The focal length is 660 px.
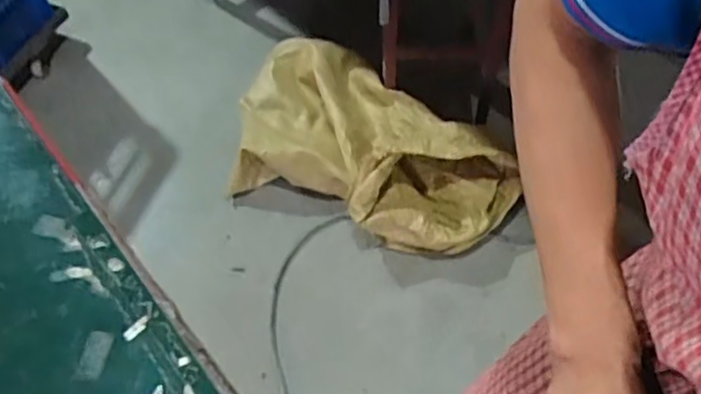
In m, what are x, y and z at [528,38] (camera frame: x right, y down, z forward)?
(0.115, -0.102, 0.428)

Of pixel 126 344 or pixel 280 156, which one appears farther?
pixel 280 156

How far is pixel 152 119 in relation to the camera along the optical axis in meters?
2.25

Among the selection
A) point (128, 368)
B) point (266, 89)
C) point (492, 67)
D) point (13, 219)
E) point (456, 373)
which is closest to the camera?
point (128, 368)

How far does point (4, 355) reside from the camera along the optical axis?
53.9 cm

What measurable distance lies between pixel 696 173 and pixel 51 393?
1.575 feet

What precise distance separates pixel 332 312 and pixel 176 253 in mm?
375

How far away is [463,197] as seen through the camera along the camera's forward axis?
1.45m

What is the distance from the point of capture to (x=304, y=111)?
63.64 inches

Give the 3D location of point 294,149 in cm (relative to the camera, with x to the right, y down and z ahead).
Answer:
(-13.1, -11.0, 154.1)

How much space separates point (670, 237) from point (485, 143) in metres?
1.14

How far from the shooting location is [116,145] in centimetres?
176.5

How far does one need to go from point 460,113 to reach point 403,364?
68.9cm

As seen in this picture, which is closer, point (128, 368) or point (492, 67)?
point (128, 368)

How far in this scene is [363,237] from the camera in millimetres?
1505

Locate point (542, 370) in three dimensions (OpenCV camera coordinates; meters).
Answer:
(0.174, 0.157, 0.601)

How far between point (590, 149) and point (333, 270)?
3.584ft

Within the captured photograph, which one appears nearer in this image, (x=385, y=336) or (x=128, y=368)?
(x=128, y=368)

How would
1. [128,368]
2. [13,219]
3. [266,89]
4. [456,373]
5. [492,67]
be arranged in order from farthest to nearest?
[266,89]
[492,67]
[456,373]
[13,219]
[128,368]

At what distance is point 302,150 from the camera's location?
1.53 m

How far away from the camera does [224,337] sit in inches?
54.61

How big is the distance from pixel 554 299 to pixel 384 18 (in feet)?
3.55

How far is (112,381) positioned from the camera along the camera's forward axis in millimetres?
524
